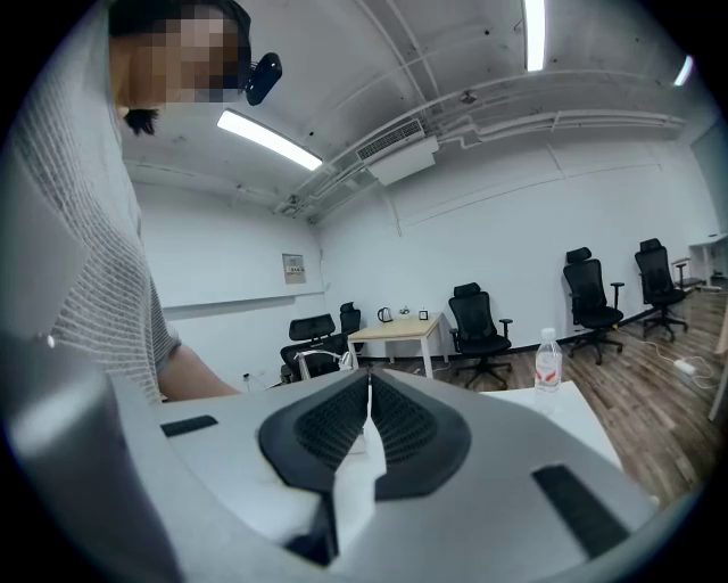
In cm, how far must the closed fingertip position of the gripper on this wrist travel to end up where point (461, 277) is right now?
244.0

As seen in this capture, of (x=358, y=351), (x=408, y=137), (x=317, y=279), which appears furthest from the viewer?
(x=317, y=279)

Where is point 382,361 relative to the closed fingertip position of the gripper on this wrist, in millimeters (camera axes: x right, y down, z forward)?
(253, 1278, 2773)

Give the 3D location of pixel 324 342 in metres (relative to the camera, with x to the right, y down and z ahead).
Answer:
(-0.323, 0.411, 1.203)

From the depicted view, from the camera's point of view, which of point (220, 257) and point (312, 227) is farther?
point (312, 227)

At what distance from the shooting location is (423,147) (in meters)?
1.76

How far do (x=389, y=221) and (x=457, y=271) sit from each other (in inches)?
52.27

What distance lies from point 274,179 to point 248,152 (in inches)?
26.42

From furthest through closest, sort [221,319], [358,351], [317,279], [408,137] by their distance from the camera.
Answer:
[317,279]
[358,351]
[221,319]
[408,137]

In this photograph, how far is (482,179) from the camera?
6.278ft

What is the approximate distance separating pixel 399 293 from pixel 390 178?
1.78 meters

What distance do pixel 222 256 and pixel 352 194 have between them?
95.50 inches

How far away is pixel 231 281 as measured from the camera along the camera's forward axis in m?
2.05

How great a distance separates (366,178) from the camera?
2.78 meters

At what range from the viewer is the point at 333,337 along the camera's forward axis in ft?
4.18

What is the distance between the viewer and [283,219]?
2958mm

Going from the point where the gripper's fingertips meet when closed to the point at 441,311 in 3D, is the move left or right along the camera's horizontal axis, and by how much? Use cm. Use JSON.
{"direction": "right", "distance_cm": 105.0}

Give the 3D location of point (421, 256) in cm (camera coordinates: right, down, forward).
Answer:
(77.7, -43.3, 246.0)

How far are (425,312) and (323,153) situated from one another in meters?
2.72

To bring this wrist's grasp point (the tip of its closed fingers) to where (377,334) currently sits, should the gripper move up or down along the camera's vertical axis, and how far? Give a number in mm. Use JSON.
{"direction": "down", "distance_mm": 470}

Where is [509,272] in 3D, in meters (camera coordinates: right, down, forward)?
(1.803, -0.172, 1.851)

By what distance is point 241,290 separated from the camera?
84.99 inches

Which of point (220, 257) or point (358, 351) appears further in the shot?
point (358, 351)

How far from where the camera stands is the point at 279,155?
6.222ft

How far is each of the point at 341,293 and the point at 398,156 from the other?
2452mm

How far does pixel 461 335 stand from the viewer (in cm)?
193.4

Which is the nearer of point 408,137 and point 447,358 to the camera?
point 408,137
